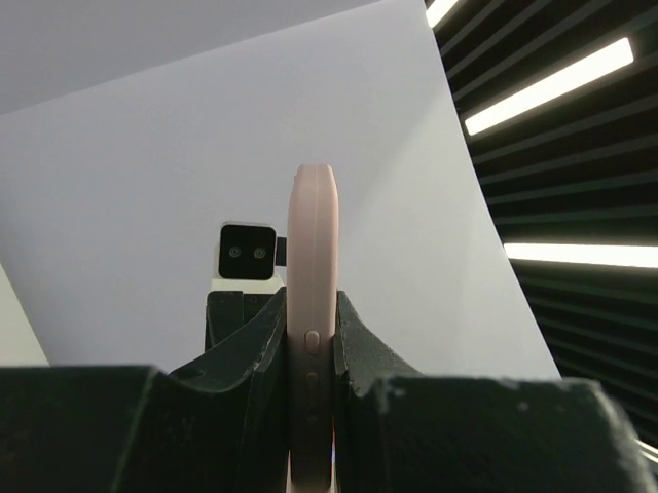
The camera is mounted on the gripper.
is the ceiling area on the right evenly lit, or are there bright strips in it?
bright strips against dark slats
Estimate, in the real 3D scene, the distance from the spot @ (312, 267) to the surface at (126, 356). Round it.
Around 76 cm, point to point.
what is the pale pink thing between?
it's between the two dark gripper fingers.
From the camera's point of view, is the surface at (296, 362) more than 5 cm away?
yes
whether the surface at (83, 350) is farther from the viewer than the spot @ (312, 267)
yes
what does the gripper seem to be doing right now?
holding a slim object upright
